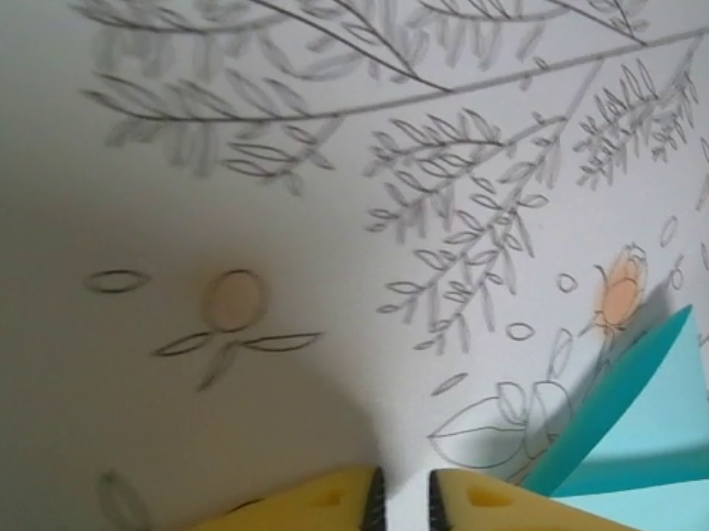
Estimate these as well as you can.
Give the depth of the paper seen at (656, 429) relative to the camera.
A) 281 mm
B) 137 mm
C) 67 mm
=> B
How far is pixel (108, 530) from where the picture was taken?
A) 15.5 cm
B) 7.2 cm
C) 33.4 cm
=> B
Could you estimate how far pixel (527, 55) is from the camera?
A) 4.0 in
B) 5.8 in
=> A
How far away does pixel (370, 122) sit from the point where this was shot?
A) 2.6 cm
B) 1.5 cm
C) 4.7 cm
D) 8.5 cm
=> D
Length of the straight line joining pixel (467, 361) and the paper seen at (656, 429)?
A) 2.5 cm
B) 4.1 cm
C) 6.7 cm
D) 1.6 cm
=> C
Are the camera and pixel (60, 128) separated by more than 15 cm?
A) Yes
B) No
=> B
